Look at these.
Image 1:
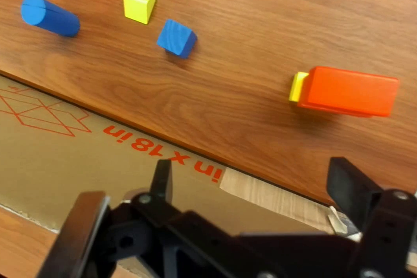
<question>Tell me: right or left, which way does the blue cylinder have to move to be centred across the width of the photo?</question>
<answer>right</answer>
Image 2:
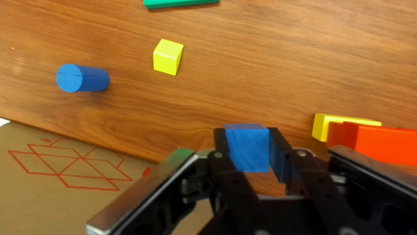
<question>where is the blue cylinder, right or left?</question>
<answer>left</answer>
